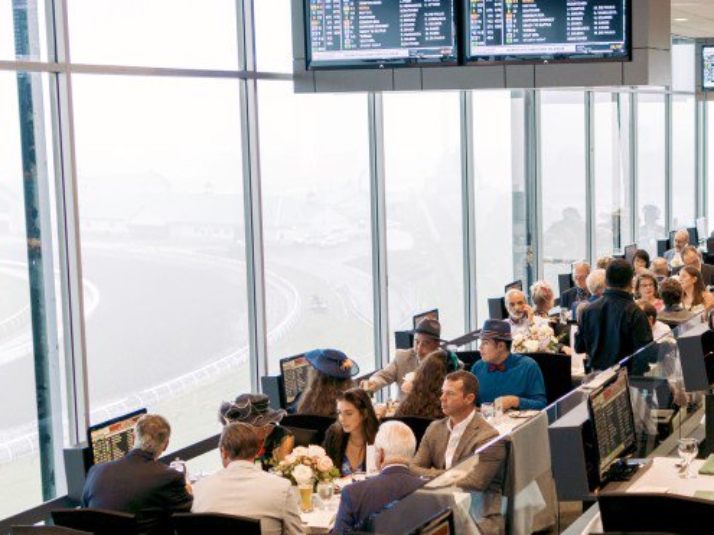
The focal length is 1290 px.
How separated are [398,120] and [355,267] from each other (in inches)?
67.5

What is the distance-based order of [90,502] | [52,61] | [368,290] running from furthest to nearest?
[368,290] → [52,61] → [90,502]

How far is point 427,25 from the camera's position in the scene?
945cm

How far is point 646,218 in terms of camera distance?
21637mm

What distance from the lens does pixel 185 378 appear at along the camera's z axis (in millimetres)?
10178

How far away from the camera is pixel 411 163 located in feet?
44.2

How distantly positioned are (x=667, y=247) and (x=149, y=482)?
13.4 m

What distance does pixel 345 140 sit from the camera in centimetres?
1221

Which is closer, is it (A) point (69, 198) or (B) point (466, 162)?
(A) point (69, 198)

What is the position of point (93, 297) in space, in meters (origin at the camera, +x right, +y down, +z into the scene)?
(-1.85, 0.21, 9.17)

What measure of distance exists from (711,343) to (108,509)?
13.4 feet

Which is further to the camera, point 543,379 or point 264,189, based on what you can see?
point 264,189

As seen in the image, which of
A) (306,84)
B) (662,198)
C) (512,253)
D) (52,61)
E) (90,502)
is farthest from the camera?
(662,198)

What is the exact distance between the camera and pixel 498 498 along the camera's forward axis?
198 inches

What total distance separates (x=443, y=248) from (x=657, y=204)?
897cm

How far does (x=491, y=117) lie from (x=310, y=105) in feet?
14.0

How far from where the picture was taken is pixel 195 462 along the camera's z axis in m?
10.2

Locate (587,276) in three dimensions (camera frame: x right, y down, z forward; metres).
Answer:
(2.31, 0.09, 12.85)

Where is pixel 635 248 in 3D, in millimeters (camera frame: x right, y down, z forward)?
(3146, -211, 14453)

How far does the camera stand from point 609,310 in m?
9.03

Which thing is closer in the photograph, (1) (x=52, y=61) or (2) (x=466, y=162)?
(1) (x=52, y=61)

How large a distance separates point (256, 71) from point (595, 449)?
5.60 m

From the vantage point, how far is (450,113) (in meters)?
14.4
